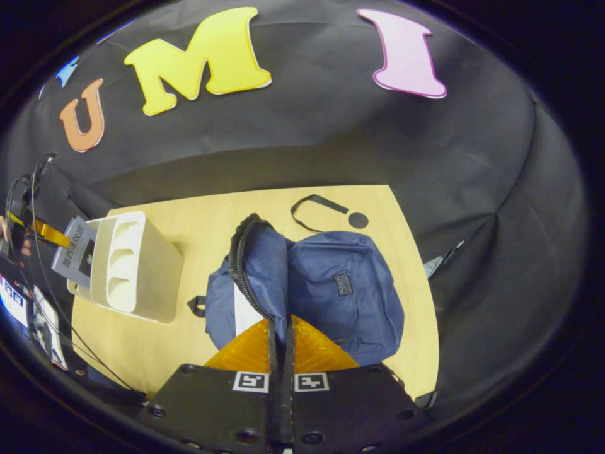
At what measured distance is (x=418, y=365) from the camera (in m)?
0.30

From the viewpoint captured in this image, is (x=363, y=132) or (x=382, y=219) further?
(x=382, y=219)

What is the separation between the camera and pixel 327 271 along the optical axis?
426 millimetres

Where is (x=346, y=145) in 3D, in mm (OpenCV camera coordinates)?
(121, -247, 514)

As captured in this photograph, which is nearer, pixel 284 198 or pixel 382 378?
pixel 382 378

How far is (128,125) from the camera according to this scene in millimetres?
395

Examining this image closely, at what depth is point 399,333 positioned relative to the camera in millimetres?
321

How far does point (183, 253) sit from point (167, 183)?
301mm

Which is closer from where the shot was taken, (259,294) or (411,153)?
(259,294)

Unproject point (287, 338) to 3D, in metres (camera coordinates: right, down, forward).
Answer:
(-0.007, 0.074, 0.106)

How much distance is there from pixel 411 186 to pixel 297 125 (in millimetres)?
414

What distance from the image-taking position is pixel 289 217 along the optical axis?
22.65 inches

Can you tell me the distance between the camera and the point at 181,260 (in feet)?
1.58

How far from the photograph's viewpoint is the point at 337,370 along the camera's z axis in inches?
2.61

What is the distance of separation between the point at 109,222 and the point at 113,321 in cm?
34.2

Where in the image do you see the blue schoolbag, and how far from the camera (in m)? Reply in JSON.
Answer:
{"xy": [346, 296], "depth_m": 0.390}

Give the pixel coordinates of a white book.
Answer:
[242, 315]

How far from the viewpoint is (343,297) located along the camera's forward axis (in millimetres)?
389

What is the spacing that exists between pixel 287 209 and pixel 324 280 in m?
0.28
